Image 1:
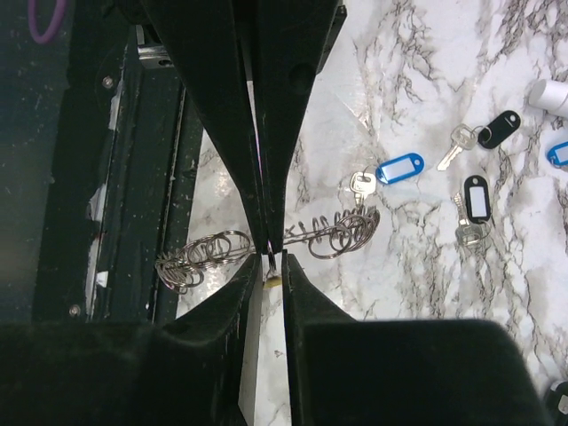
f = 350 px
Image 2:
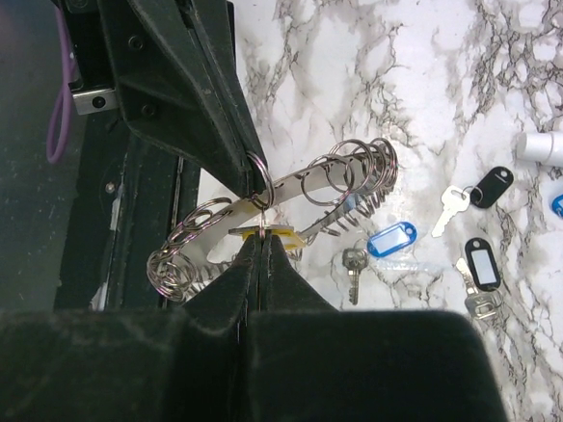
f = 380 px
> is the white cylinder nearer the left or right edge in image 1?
Right
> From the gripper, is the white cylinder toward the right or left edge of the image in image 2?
Right
